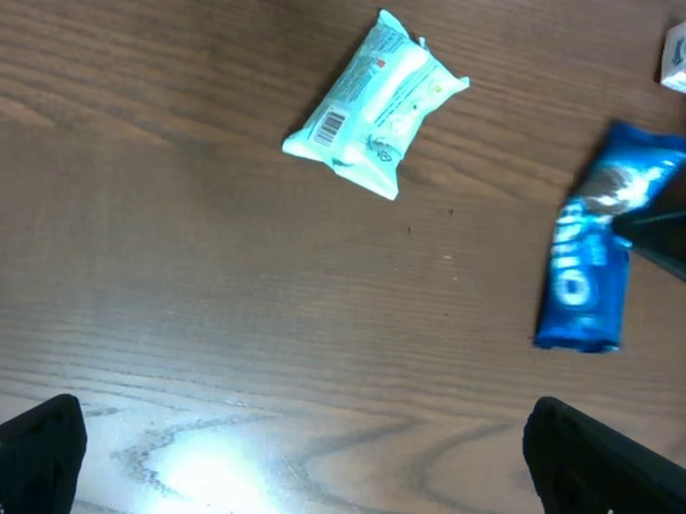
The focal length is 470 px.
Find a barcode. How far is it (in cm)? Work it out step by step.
Pixel: (325, 134)
Opposite edges: (322, 143), (337, 112)
Size in the image = sqrt((337 - 322)^2 + (143 - 112)^2) = 34 px
Real size ≈ 2.2 cm
Distance = focal length * real size / size in the image = 470 * 2.2 / 34 = 30.4 cm
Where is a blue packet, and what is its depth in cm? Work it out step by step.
Pixel: (643, 157)
Opposite edges: (563, 348), (646, 133)
Size in the image = sqrt((646 - 563)^2 + (348 - 133)^2) = 230 px
Real size ≈ 19.6 cm
Distance = focal length * real size / size in the image = 470 * 19.6 / 230 = 40.1 cm
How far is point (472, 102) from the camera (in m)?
0.37
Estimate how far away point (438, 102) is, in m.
0.33
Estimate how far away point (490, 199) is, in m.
0.37
